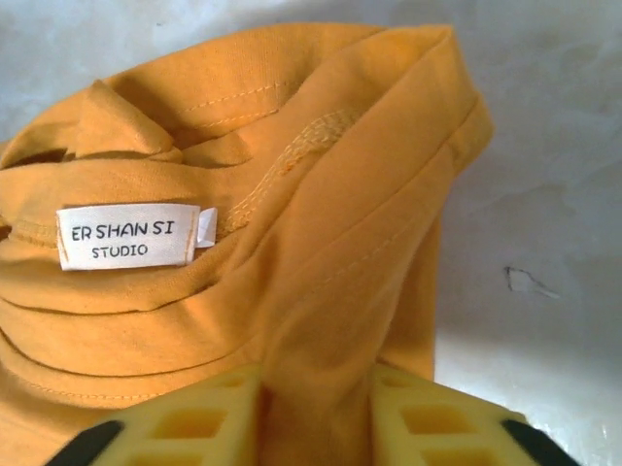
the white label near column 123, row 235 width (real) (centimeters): 1.9
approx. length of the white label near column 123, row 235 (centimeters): 3.9
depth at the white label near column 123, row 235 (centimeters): 11.2
